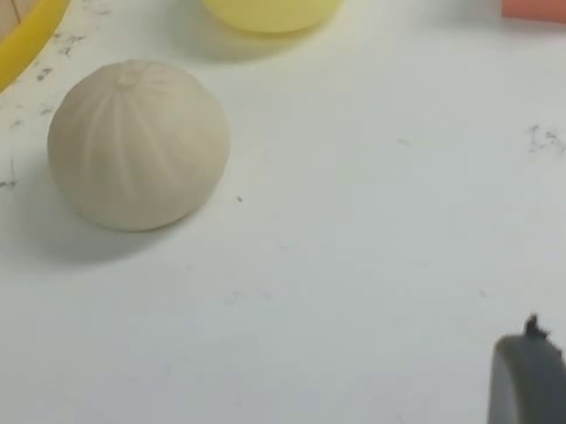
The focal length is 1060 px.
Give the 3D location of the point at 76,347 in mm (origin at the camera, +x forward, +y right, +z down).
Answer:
(273, -53, 35)

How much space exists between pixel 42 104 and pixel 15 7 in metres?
0.035

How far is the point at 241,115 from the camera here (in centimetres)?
32.8

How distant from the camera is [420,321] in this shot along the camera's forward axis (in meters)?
0.268

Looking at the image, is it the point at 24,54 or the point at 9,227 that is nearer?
the point at 9,227

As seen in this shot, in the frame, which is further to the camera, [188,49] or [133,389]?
[188,49]

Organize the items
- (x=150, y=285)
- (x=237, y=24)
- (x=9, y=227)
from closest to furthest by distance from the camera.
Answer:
1. (x=150, y=285)
2. (x=9, y=227)
3. (x=237, y=24)

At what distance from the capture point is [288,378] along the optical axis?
0.260 meters

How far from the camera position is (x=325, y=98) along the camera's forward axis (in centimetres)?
32.9

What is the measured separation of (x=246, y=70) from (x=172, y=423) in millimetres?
131

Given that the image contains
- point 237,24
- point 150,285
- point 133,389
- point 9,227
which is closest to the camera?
point 133,389

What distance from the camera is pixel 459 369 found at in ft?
0.842

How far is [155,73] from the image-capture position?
0.935 ft

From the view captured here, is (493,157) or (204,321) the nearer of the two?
(204,321)

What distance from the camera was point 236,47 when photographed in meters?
0.352

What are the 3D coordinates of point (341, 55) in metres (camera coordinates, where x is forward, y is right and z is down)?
(0.343, 0.019, -0.051)

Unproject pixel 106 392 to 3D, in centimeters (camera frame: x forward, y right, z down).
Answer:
(26.3, -4.4, 4.5)

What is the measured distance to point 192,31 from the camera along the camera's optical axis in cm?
36.1

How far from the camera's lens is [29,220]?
305mm

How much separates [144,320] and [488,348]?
8.7 cm

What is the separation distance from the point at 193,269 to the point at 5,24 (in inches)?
4.61

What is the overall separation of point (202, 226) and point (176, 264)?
0.014 meters

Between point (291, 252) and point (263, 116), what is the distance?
0.185ft
